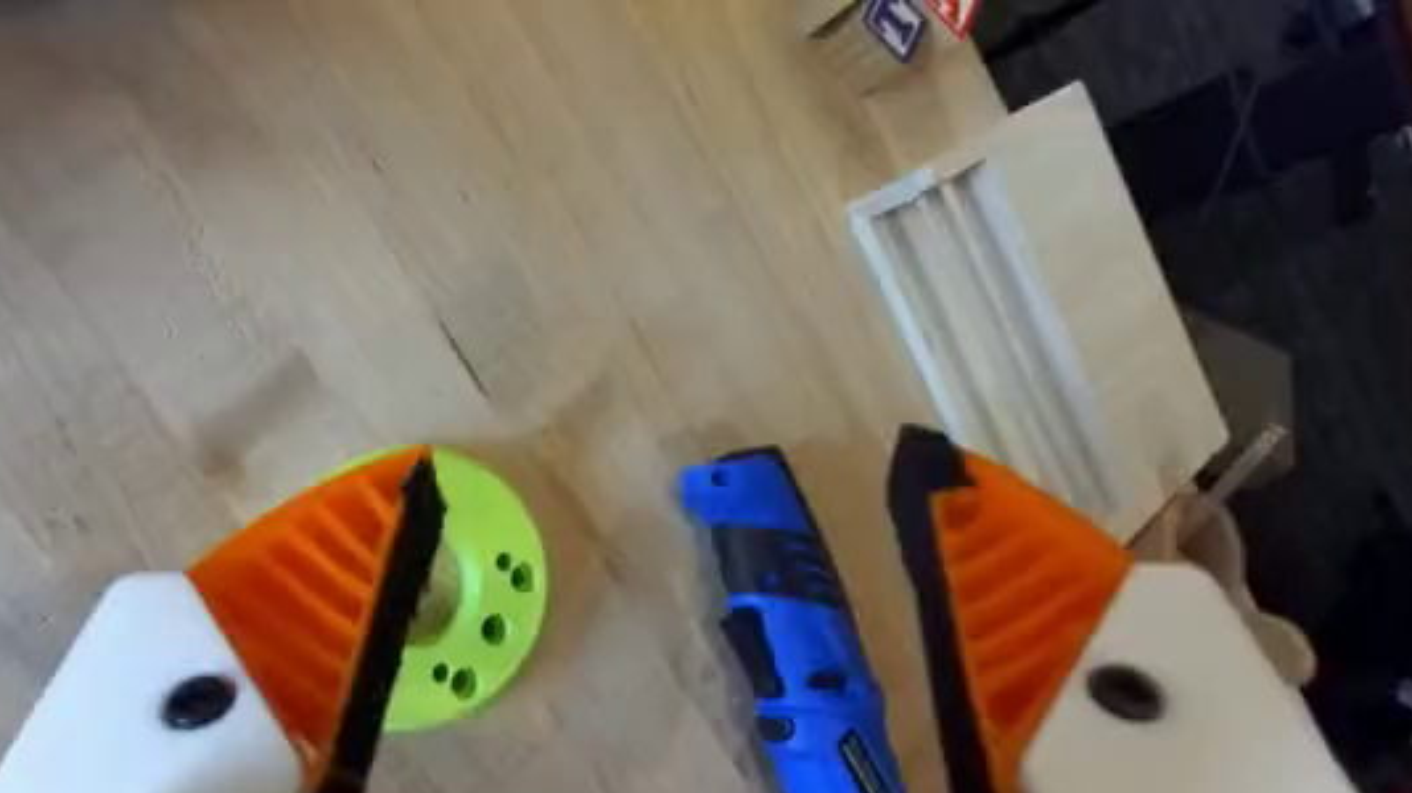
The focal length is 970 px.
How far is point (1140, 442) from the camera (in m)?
0.42
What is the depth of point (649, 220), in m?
0.38
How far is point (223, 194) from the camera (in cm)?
30.4
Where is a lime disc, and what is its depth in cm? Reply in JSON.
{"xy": [453, 582], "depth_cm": 30.9}
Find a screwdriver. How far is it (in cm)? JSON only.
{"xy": [799, 672], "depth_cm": 33.1}
